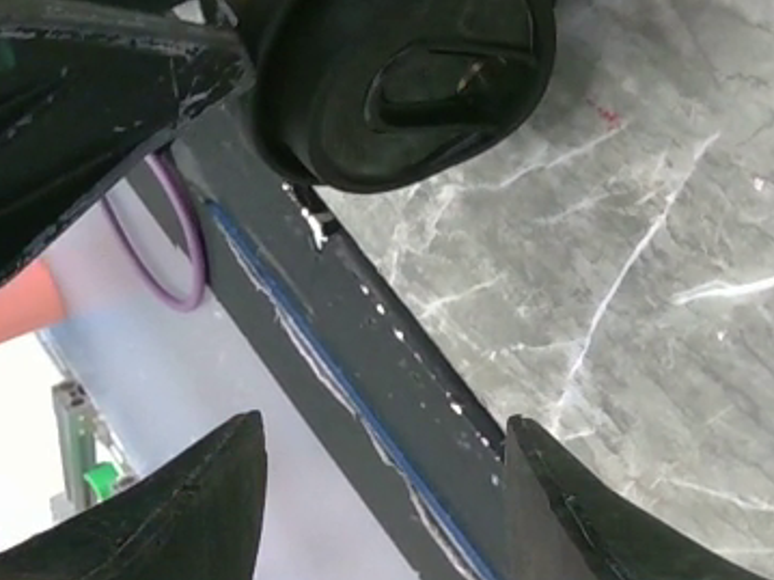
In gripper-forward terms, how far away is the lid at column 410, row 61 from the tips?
8.9cm or so.
